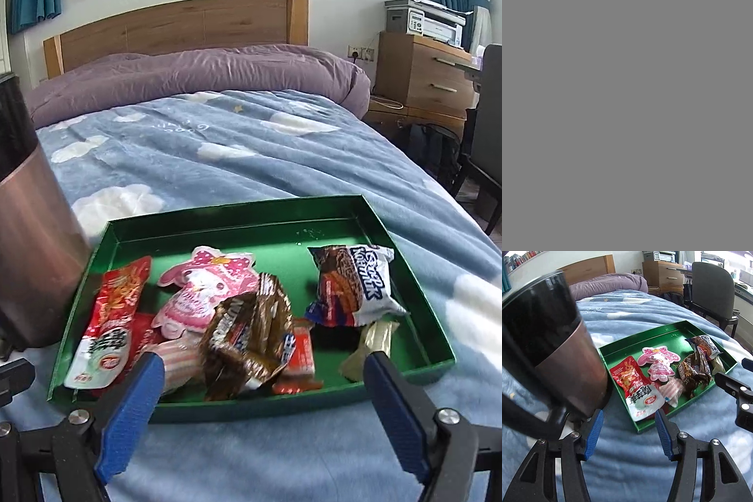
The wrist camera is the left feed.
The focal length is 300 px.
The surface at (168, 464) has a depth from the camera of 15.3 cm.
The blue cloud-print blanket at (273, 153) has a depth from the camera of 50.0 cm.
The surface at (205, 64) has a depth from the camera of 97.5 cm.
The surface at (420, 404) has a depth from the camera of 7.0 cm.
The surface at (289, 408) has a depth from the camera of 17.2 cm.
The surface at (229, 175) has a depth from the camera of 43.1 cm.
